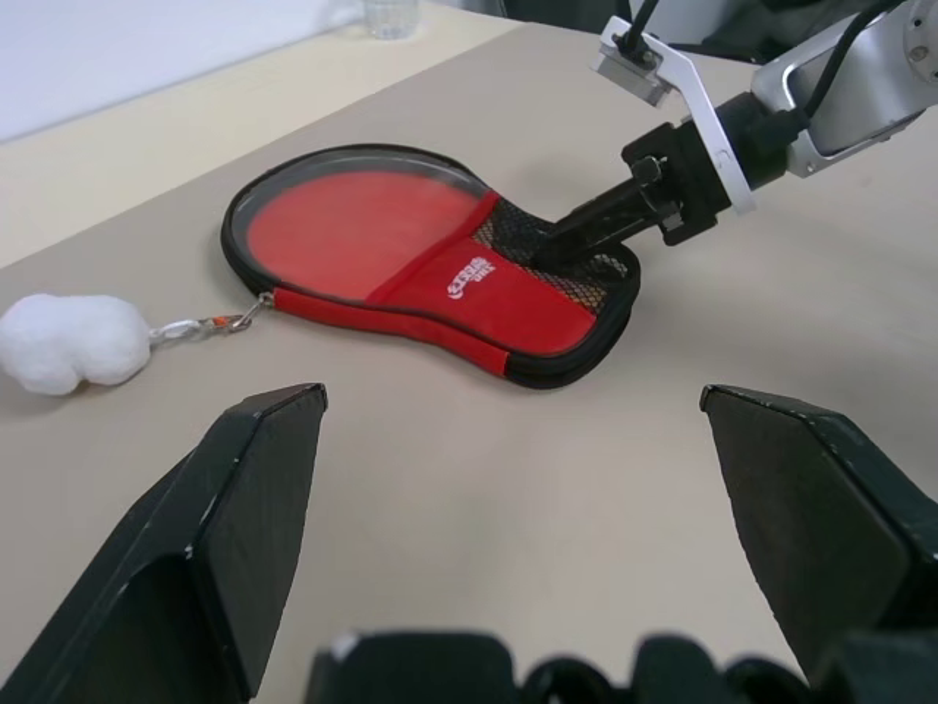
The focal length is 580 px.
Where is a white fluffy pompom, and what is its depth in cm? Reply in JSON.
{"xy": [60, 343], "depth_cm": 26.5}
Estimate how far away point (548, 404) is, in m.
0.293
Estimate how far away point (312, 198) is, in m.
0.406
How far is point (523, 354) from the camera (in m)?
0.290
